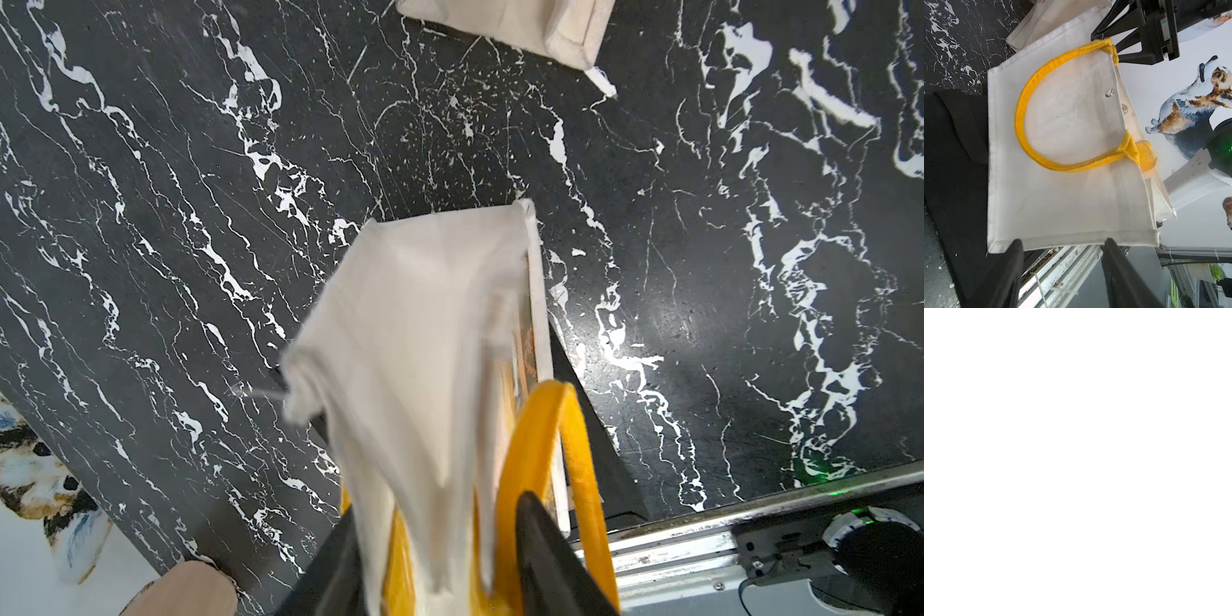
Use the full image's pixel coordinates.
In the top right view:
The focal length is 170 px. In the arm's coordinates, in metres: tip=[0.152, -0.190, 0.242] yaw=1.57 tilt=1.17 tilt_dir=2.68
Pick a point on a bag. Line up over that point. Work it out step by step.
Bag: pixel (1063, 186)
Going straight down, the gripper lands at: (941, 249)
Offset right in the image ≈ 0.067 m
Offset up in the image ≈ 0.061 m
Image right, in the arm's axes = (cos(yaw), sin(yaw)) = (cos(1.57), sin(1.57)) = (0.001, 1.000)
Image up, in the arm's axes = (-sin(yaw), cos(yaw)) = (-1.000, 0.001)
Move = offset right × image right + offset up × image up = 0.067 × (0.001, 1.000) + 0.061 × (-1.000, 0.001) = (-0.061, 0.067) m
Target = tip + move = (0.152, -0.190) + (-0.061, 0.067) = (0.091, -0.123) m
Distance to move = √((-0.061)² + 0.067²) = 0.091 m
Lined up before moving (within 0.02 m)? 0.091 ≥ 0.02, so no
